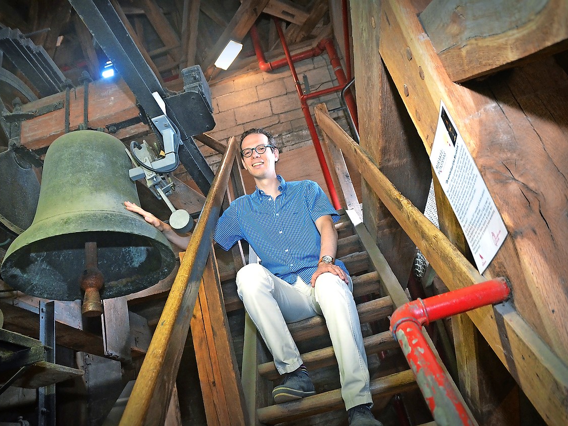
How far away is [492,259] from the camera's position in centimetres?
108

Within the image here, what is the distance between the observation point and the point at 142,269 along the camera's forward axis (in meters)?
2.13

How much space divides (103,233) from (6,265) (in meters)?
0.52

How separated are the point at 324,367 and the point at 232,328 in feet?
2.62

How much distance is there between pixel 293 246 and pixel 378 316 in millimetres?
671

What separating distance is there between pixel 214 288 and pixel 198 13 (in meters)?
4.72

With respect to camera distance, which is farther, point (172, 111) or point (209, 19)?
point (209, 19)

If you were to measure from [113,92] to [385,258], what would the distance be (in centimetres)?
206

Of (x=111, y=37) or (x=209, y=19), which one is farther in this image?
(x=209, y=19)

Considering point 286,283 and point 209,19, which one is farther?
point 209,19

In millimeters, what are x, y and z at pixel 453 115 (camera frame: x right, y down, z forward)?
(477, -273, 1101)

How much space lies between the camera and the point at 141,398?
1.00 meters

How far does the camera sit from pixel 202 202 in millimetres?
3541

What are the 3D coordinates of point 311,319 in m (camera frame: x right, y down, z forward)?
(0.16, 0.62, 2.28)

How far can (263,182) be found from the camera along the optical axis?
290 cm

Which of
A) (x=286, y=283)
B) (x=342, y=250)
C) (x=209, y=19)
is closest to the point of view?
(x=286, y=283)

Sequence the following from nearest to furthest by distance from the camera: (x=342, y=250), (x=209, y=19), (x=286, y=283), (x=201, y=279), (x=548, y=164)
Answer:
(x=548, y=164)
(x=201, y=279)
(x=286, y=283)
(x=342, y=250)
(x=209, y=19)

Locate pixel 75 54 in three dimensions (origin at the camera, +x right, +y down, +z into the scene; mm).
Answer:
(-3103, -2361, 5914)

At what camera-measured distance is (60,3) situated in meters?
5.06

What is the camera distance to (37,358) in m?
2.08

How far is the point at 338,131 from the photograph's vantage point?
122 inches

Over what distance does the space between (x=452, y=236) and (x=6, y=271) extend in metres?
1.90

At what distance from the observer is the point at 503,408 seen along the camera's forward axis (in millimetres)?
1643
